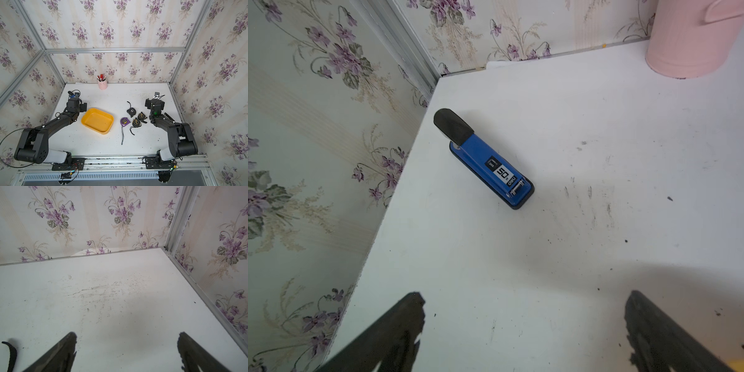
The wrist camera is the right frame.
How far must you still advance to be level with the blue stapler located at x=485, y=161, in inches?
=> 6.1in more.
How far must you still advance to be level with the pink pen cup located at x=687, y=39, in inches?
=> 8.1in more.
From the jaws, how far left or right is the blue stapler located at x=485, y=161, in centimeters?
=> From here, 4.4cm left.
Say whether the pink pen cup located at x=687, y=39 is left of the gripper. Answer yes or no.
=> no
